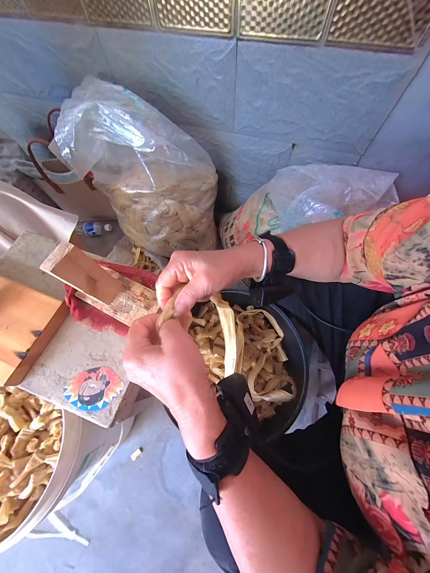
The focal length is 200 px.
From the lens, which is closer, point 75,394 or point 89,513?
point 75,394

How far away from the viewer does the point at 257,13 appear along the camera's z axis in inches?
16.62

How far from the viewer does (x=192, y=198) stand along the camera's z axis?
2.301ft

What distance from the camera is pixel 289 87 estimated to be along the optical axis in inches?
20.10

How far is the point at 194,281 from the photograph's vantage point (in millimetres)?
230

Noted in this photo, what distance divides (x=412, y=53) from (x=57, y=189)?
43.98 inches

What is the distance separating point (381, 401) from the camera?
19.5cm

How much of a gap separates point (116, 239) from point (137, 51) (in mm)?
632

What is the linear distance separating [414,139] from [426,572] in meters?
0.832

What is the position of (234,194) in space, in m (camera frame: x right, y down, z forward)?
(0.086, -0.412, 0.884)

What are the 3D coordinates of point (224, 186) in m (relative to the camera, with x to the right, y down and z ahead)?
(0.042, -0.436, 0.862)

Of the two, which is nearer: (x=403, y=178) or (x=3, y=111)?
(x=403, y=178)

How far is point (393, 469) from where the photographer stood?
0.178m

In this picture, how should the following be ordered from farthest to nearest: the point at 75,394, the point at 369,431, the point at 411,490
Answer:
the point at 75,394
the point at 369,431
the point at 411,490

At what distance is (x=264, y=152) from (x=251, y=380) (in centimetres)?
71.3

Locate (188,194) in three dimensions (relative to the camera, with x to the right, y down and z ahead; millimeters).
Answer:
(-90, -319, 684)

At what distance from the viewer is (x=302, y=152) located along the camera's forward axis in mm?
641

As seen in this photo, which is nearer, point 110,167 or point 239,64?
point 239,64

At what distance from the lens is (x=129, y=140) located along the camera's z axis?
52.3cm

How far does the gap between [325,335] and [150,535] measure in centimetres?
73.8

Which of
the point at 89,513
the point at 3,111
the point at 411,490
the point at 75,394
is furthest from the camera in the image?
the point at 3,111

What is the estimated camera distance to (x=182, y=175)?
2.158 feet

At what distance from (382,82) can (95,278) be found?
0.756 m
